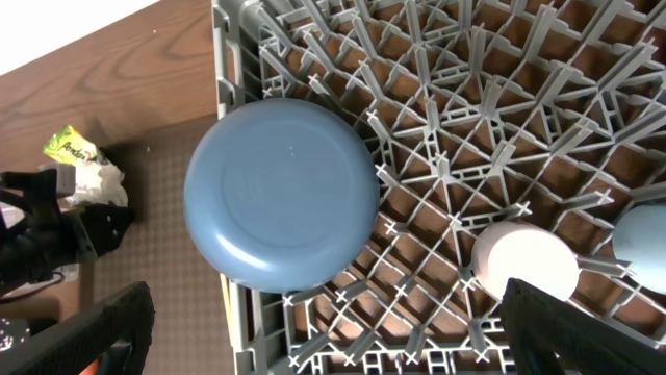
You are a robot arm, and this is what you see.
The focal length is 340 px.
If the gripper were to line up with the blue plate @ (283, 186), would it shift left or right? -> left
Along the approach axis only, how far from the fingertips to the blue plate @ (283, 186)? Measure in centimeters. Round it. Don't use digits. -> twenty centimetres
